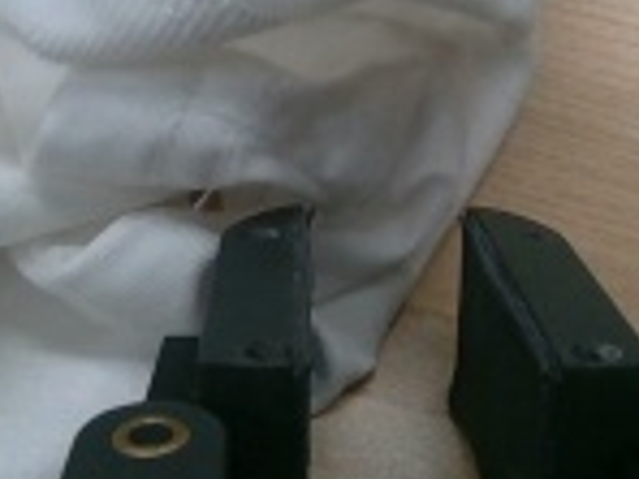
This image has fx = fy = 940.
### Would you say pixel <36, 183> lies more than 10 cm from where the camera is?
Nope

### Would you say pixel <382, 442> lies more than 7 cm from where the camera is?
Yep

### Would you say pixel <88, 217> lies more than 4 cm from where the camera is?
Yep

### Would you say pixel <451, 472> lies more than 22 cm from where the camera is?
Nope

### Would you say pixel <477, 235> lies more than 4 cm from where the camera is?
Yep

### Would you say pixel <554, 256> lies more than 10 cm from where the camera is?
Nope

